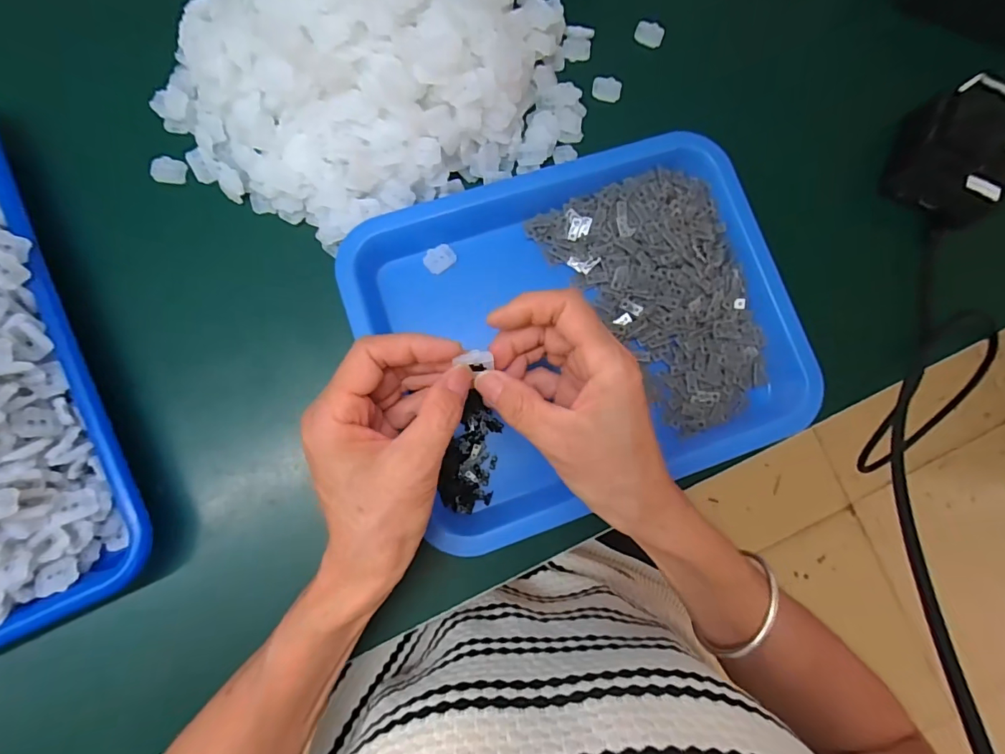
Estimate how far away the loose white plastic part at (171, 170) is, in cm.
32.6
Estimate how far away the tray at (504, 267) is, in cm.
32.7
